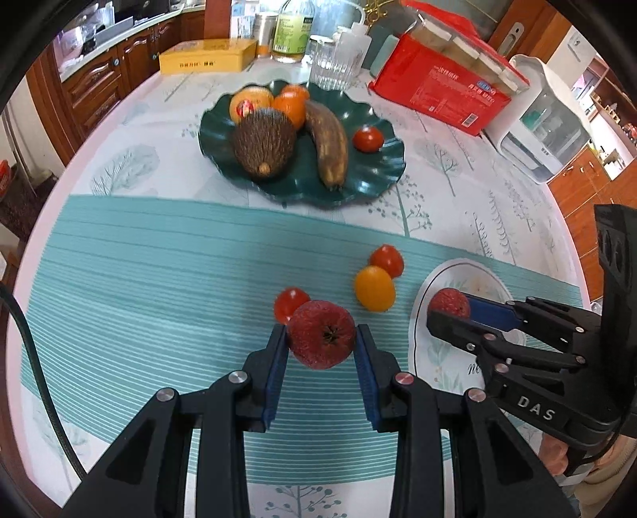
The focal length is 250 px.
the spot at pixel (134, 344) camera depth (inches): 5.7
distance from camera to the white plate at pixel (422, 339) (inches): 7.9
front-most of the spot at pixel (522, 275), the spot at pixel (474, 125): spot at pixel (522, 275)
the spot at pixel (281, 358) z-depth (inches): 3.7
closer to camera (the spot at pixel (318, 279) vs the spot at pixel (350, 118)): spot at pixel (318, 279)
the spot at pixel (460, 330) distance from viewpoint (inches): 5.0
